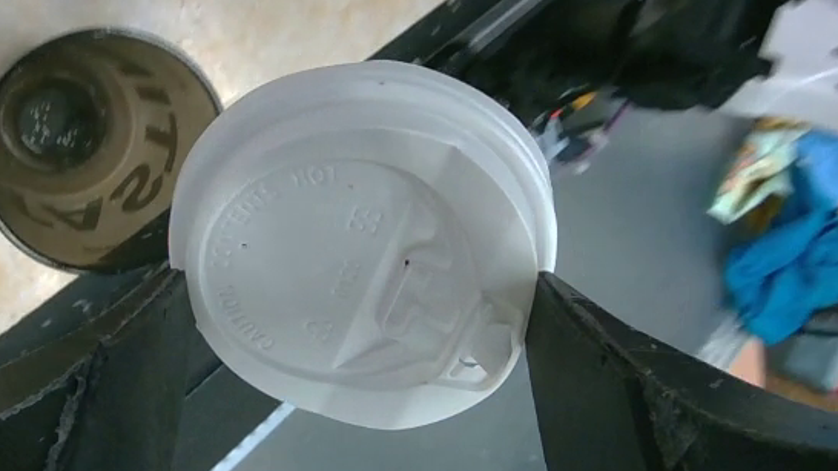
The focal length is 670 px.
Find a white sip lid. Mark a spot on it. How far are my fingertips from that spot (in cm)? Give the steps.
Where the fingertips would meet: at (359, 289), depth ≈ 14.9 cm
White sip lid: at (364, 229), depth ≈ 13.8 cm
Ahead = object depth − fingertip depth = 13.8 − 14.9 = -1.1 cm
Right of the fingertips ≈ 0.1 cm
Down from the fingertips ≈ -1.4 cm
Distance = √(ahead² + right² + down²) = √((-1.1)² + 0.1² + (-1.4)²) = 1.8 cm
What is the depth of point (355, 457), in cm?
46.7
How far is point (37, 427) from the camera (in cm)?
7.4
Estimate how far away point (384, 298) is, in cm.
14.5
